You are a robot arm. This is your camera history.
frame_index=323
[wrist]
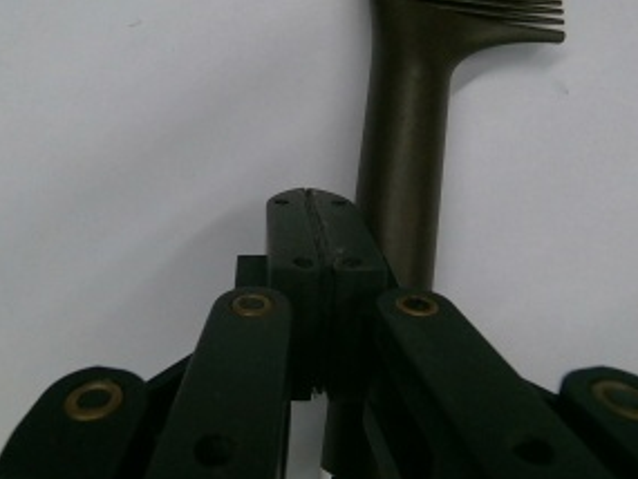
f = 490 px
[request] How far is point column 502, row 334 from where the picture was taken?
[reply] The camera sees point column 502, row 334 at a depth of 0.118 m.
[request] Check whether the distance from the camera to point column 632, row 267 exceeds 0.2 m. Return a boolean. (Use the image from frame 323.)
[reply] False
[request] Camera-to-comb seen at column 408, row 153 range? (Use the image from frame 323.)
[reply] From the lens, the comb seen at column 408, row 153 is about 0.104 m away.
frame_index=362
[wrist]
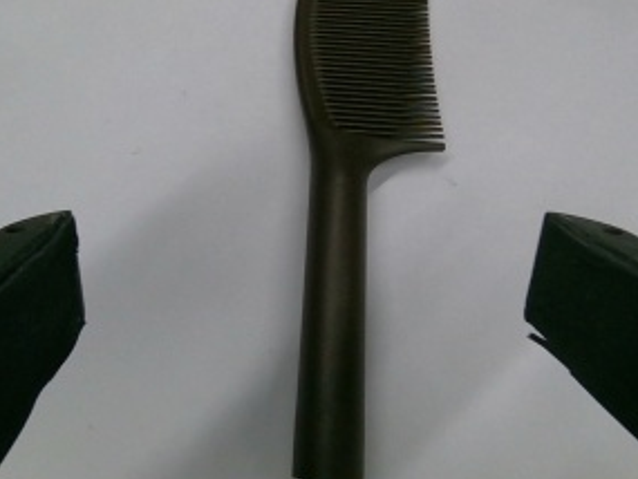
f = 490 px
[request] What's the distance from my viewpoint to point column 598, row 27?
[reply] In this image, the depth of point column 598, row 27 is roughly 0.191 m.
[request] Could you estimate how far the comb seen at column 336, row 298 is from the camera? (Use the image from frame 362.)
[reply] The comb seen at column 336, row 298 sits 0.147 m from the camera.
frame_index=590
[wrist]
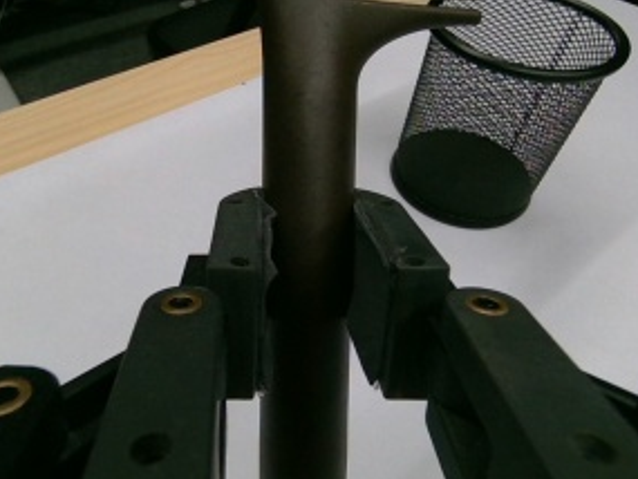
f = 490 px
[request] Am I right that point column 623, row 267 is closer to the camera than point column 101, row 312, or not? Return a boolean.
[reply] False
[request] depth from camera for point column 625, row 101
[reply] The distance between the camera and point column 625, row 101 comes out to 0.386 m.
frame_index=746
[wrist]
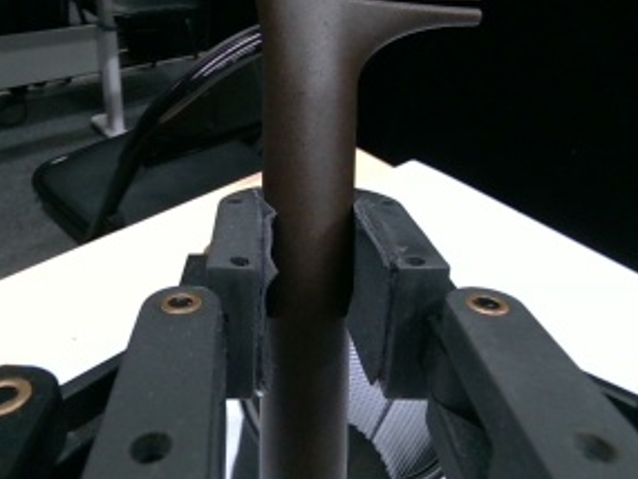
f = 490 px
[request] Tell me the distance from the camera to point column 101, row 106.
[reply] The distance between the lens and point column 101, row 106 is 1.891 m.
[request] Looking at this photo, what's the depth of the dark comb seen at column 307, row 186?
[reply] The scene depth at the dark comb seen at column 307, row 186 is 0.098 m.
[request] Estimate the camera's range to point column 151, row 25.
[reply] The depth of point column 151, row 25 is 1.723 m.
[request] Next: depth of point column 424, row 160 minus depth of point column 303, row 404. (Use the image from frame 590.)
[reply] The depth of point column 424, row 160 minus the depth of point column 303, row 404 comes out to 0.171 m.
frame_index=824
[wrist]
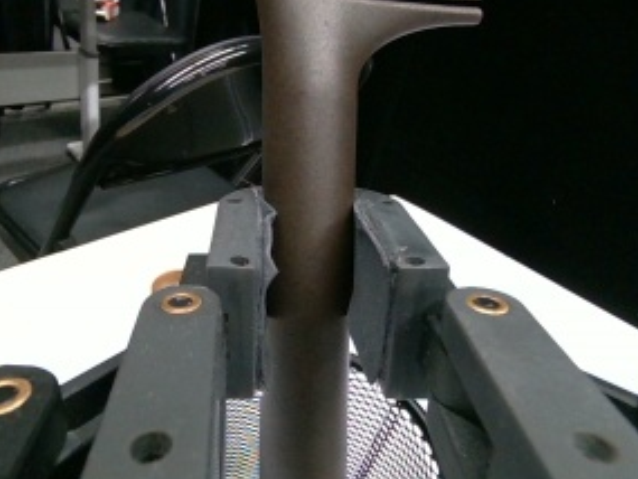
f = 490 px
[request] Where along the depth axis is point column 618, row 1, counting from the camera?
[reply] The camera is separated from point column 618, row 1 by 0.821 m.
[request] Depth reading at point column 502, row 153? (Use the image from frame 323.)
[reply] Point column 502, row 153 appears at a camera distance of 0.125 m.
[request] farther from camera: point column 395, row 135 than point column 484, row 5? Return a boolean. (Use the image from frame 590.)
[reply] True
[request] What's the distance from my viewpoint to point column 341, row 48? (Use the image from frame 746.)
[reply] Looking through the camera, point column 341, row 48 is about 0.095 m away.
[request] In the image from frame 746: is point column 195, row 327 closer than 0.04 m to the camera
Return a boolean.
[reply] False
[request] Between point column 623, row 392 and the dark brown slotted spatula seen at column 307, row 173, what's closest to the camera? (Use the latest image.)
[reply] Of point column 623, row 392 and the dark brown slotted spatula seen at column 307, row 173, the shallower in depth is point column 623, row 392.
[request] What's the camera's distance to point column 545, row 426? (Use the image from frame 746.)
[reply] The distance from the camera to point column 545, row 426 is 0.054 m.
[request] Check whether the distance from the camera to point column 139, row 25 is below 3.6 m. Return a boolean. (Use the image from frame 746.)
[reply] True
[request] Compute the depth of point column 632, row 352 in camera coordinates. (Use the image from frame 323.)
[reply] From where the picture was taken, point column 632, row 352 is about 0.117 m away.
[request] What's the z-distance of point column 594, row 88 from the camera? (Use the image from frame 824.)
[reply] In camera coordinates, point column 594, row 88 has a depth of 0.871 m.
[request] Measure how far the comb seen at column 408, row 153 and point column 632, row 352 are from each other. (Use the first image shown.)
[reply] distance from the comb seen at column 408, row 153 to point column 632, row 352 is roughly 0.070 m
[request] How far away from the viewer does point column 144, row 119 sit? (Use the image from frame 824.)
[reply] From the lens, point column 144, row 119 is about 0.411 m away.
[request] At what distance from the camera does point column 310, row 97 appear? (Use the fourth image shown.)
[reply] From the lens, point column 310, row 97 is about 0.095 m away.
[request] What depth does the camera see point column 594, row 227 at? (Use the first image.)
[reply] Relative to the camera, point column 594, row 227 sits at a depth of 0.122 m.
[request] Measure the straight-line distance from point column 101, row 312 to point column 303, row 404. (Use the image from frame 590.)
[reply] The Euclidean distance from point column 101, row 312 to point column 303, row 404 measures 0.159 m.
